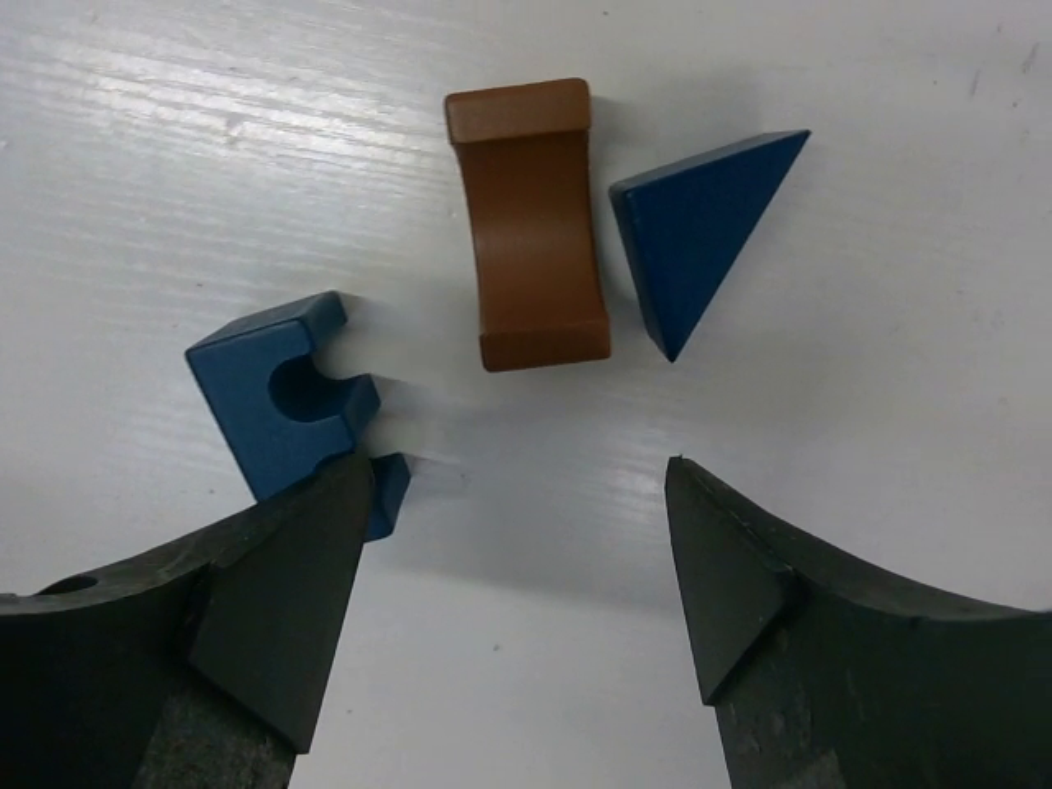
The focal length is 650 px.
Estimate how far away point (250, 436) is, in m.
0.15
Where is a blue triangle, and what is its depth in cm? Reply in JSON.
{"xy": [687, 214], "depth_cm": 13.6}
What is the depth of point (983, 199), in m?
0.17
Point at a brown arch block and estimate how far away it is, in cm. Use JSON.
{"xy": [520, 138], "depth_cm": 13.3}
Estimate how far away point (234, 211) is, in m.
0.16
